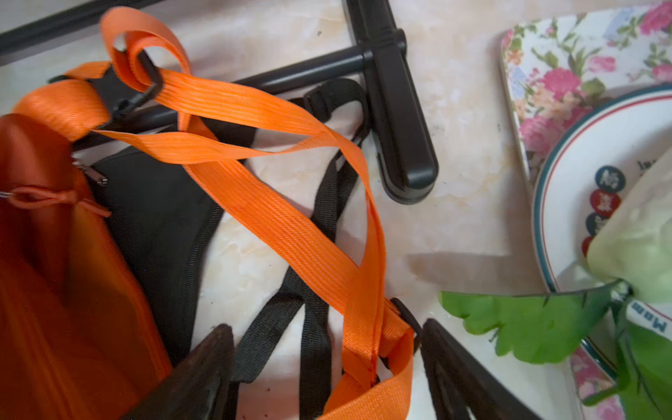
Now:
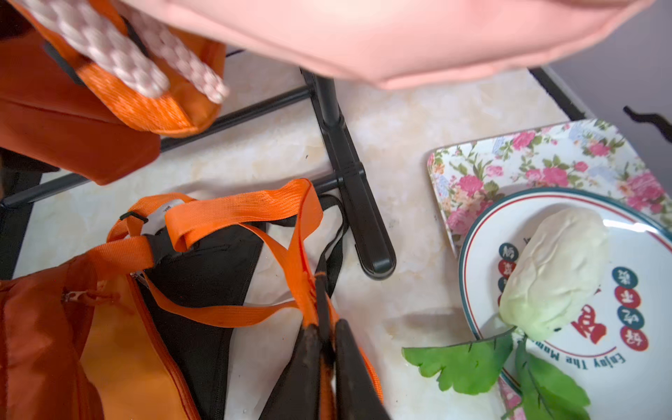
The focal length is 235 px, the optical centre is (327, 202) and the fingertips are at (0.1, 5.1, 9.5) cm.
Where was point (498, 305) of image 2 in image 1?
[583, 251]
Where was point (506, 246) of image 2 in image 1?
[608, 171]
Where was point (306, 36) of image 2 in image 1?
out of view
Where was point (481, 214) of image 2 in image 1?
[579, 119]
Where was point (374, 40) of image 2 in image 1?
out of view
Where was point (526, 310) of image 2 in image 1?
[654, 256]
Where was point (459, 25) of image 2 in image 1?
out of view
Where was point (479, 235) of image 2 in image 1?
[572, 150]
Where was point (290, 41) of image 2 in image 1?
out of view
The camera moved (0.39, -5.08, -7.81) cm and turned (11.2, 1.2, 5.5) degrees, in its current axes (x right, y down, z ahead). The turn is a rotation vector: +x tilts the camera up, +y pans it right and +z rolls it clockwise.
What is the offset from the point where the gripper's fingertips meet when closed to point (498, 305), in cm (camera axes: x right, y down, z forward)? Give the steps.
Match in image 1: (583, 251)
Lens distortion: small
With the camera's turn undone = (583, 251) rotated by (-11.2, -1.2, -5.5) degrees = (591, 274)
Parallax in x = 591 - 498 = 93 px
Pixels from centre = 591 - 327 = 264 px
Depth = (focal length × move right - pixels from centre × move ahead) / parallax = (235 × 0.39 - 264 × (-7.81)) / 93 = (91.65 - (-2061.84)) / 93 = 2153.49 / 93 = 23.2 cm
Right of the camera ≈ 16.9 cm
Down from the camera ≈ 9.5 cm
Offset = (right, down, depth) - fingertips = (16.9, 9.5, 23.2) - (0.1, 5.1, 9.5) = (16.8, 4.4, 13.7) cm
If I closed now, would that point be between the fingertips? no
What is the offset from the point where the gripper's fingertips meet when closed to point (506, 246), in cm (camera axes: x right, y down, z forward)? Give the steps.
Match in image 1: (608, 171)
Lens distortion: small
With the camera's turn undone = (608, 171) rotated by (-11.2, -1.2, -5.5) degrees = (590, 192)
Parallax in x = 590 - 506 = 84 px
Pixels from centre = 590 - 327 = 263 px
Depth = (focal length × move right - pixels from centre × move ahead) / parallax = (235 × 0.39 - 263 × (-7.81)) / 84 = (91.65 - (-2054.03)) / 84 = 2145.68 / 84 = 25.5 cm
Right of the camera ≈ 19.5 cm
Down from the camera ≈ 4.5 cm
Offset = (right, down, depth) - fingertips = (19.5, 4.5, 25.5) - (0.1, 5.1, 9.5) = (19.4, -0.6, 16.0) cm
If I closed now, would that point be between the fingertips? no
